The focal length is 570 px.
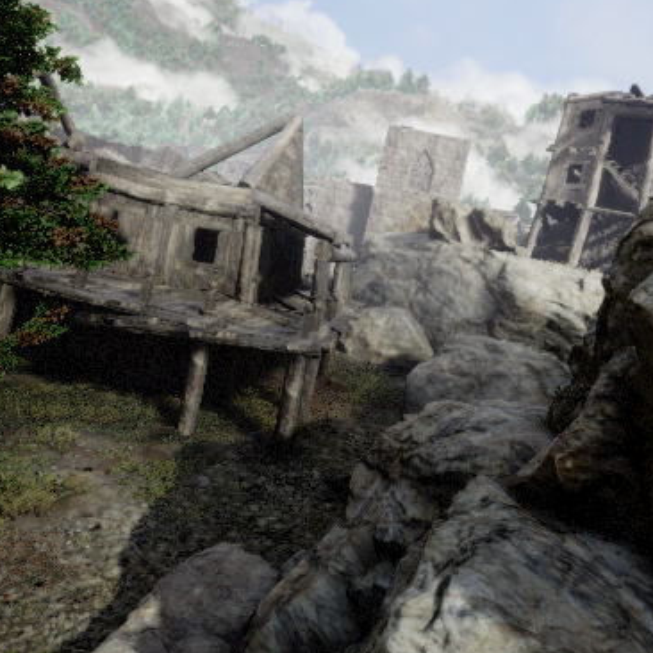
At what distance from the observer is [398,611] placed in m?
3.71

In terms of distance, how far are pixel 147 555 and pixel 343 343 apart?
1506cm

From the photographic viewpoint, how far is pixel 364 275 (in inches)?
1083

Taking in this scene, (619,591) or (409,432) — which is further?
(409,432)

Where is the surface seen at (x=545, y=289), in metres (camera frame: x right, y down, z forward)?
(8.92, -1.54, 22.58)

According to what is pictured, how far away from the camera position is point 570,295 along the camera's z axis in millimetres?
22253

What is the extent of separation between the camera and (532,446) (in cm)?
684

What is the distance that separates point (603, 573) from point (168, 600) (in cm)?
496

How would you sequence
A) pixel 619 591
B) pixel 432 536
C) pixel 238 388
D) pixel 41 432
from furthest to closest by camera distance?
pixel 238 388 > pixel 41 432 > pixel 432 536 > pixel 619 591

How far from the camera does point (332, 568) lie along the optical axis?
6.72 metres

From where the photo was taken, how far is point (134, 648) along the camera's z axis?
243 inches

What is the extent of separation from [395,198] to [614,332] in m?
35.9

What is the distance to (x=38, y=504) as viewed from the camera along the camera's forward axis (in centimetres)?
958

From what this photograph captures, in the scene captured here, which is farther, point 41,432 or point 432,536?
point 41,432

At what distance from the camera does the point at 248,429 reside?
14342 millimetres

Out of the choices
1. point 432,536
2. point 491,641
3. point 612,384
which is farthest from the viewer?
point 612,384

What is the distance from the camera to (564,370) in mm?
13337

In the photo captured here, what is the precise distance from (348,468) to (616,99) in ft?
75.7

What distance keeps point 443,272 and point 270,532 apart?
1669 cm

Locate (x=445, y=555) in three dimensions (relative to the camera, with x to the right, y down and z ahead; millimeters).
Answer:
(839, 1555, 4161)

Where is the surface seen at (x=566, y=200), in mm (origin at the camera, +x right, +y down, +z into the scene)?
(11946, -6270, 26890)

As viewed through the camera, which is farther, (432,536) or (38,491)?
(38,491)

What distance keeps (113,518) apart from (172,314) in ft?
15.4
